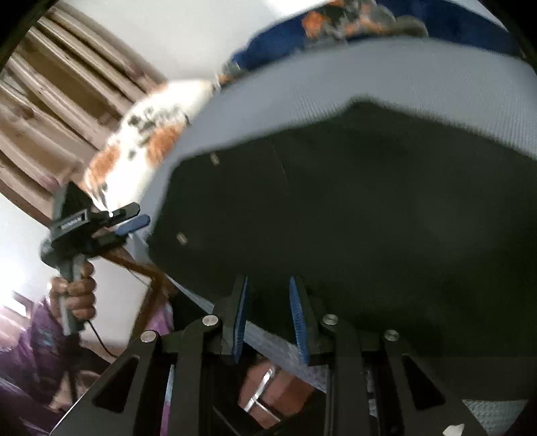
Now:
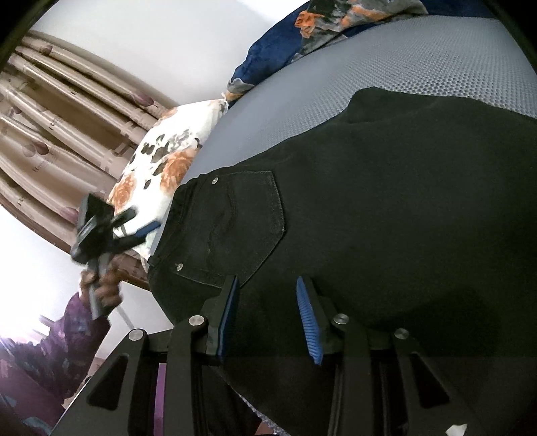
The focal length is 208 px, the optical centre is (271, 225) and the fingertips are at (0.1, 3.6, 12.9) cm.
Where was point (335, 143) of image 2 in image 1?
[331, 141]
